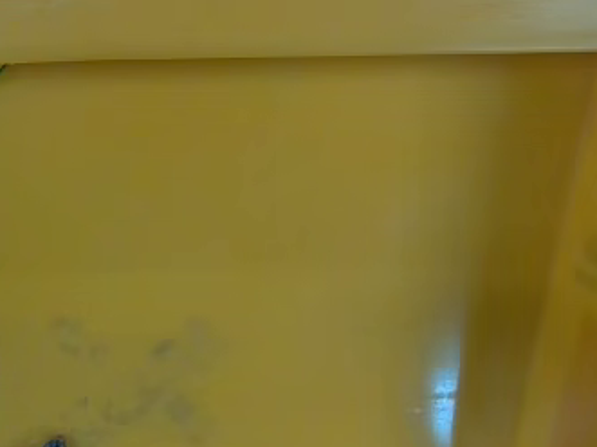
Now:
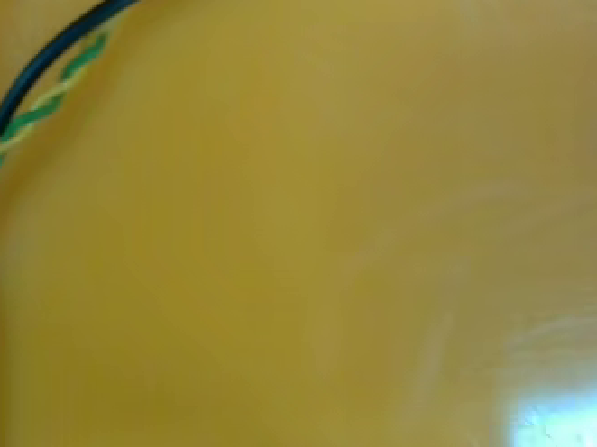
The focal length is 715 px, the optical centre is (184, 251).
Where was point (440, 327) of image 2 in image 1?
[26, 249]
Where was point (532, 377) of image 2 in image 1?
[67, 273]
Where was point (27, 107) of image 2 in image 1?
out of view
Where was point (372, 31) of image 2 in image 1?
out of view
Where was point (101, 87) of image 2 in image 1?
out of view
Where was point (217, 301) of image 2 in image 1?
out of view
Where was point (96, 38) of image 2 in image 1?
out of view
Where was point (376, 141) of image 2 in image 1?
out of view
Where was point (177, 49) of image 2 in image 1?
out of view
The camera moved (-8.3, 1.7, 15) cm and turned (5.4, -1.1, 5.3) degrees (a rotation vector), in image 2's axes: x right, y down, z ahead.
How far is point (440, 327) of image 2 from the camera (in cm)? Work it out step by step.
Same point in image 1: (26, 249)
Lens distortion: small
Without the rotation = (26, 249) rotated by (-5.4, 1.1, -5.3) degrees = (43, 330)
Parallax in x = 43 - 440 = -397 px
Pixels from centre = 43 - 184 = -141 px
Depth = (focal length · move right - pixels from centre · move ahead) / parallax = (715 · (-8.3) - (-141) · 15) / (-397) = (-5934.5 - (-2115)) / (-397) = -3819.5 / (-397) = 9.6 cm
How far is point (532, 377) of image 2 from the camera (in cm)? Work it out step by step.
Same point in image 1: (67, 273)
Lens distortion: small
Without the rotation = (67, 273) rotated by (-5.4, 1.1, -5.3) degrees = (86, 351)
Parallax in x = 86 - 532 = -446 px
Pixels from centre = 86 - 184 = -98 px
Depth = (focal length · move right - pixels from centre · move ahead) / parallax = (715 · (-8.3) - (-98) · 15) / (-446) = (-5934.5 - (-1470)) / (-446) = -4464.5 / (-446) = 10.0 cm
